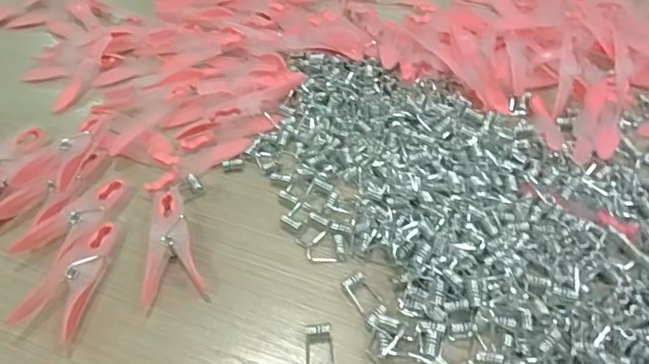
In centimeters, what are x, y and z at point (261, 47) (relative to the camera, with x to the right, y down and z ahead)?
(-5.2, -11.0, 43.0)

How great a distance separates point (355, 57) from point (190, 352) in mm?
247

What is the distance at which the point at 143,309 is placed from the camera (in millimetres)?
292

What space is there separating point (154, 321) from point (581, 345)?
221 mm

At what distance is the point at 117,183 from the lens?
1.127 ft

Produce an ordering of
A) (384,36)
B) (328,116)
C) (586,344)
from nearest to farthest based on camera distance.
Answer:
1. (586,344)
2. (328,116)
3. (384,36)

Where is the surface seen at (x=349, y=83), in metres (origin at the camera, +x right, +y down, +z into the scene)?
(0.019, -0.074, 0.397)

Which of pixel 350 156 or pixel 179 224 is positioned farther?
pixel 350 156

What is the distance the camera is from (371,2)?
48.9 centimetres

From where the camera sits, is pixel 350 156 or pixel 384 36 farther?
pixel 384 36

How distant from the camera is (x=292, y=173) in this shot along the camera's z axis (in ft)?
1.145

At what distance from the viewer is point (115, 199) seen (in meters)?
0.337

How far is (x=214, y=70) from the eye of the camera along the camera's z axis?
42.8 centimetres

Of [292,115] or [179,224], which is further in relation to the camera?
[292,115]

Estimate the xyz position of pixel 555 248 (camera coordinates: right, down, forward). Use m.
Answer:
(0.132, 0.038, 0.302)

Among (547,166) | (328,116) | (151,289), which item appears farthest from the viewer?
(328,116)

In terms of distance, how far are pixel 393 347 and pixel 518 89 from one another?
220 mm

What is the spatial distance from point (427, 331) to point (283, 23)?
11.94 inches

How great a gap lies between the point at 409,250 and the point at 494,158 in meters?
0.096

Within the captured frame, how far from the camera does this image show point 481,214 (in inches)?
12.54

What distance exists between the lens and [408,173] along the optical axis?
1.116 ft

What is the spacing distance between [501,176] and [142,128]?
24.9 cm

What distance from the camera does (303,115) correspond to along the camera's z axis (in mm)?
384
